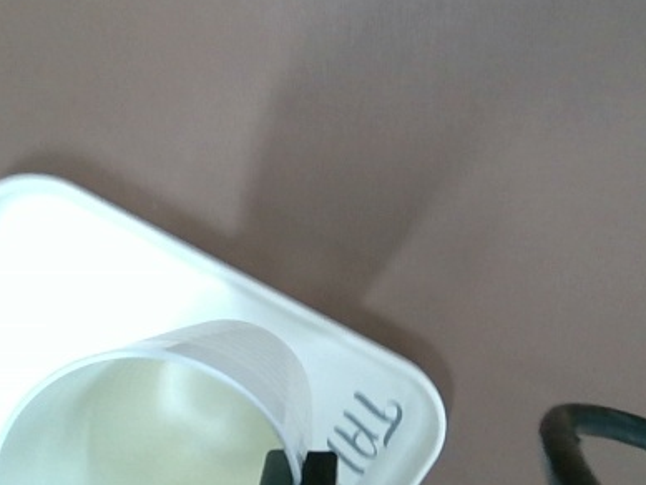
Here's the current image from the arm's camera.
please estimate depth for pixel column 515, row 90 Answer: 25.0cm
What's the range from the camera to pixel column 304, row 469? Answer: 14.8cm
Kindly provide the distance between pixel column 452, row 57 and pixel column 334, row 445. Answer: 17.4cm
pixel column 342, row 294 further than 20cm from cam
True or false? Answer: true
How far does the camera sit from pixel column 334, row 445? Answer: 28.8cm
Pixel column 452, row 57 is how far from the camera? Answer: 24.8cm
If I'm looking through this camera, how far away is pixel column 480, row 412? Answer: 28.4cm
Need depth of pixel column 387, row 467 from the camera. Answer: 28.7cm
